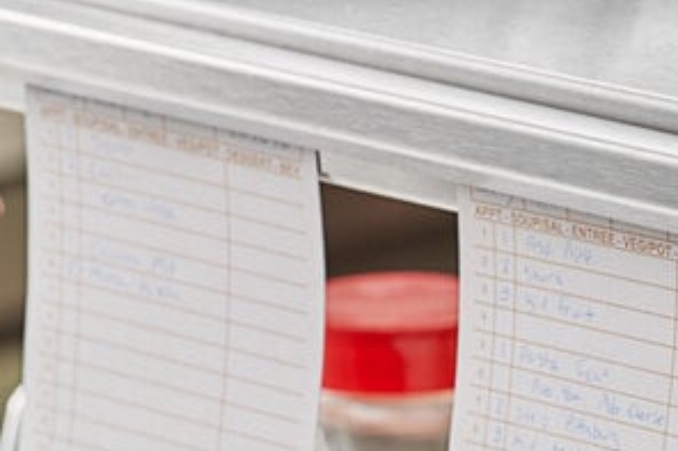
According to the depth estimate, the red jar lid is 139 centimetres from the camera.
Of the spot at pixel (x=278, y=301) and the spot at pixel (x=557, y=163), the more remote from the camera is the spot at pixel (x=278, y=301).
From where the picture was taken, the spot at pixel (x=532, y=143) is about 103 centimetres away.
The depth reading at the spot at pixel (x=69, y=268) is 125 centimetres.
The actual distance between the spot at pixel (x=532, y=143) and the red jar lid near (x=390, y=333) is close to 36 centimetres.
